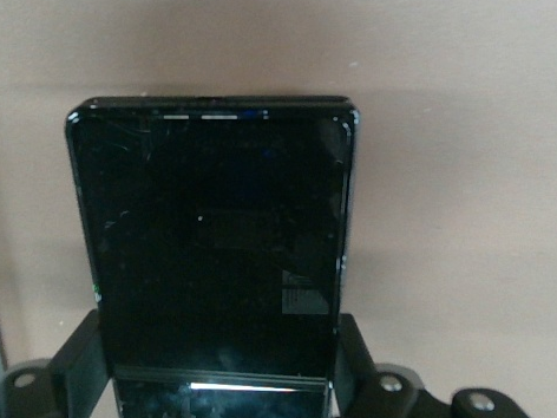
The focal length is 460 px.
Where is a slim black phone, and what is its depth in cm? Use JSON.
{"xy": [214, 197], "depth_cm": 12.0}
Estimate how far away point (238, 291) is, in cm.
13.1
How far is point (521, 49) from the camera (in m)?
0.136
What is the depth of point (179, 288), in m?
0.132
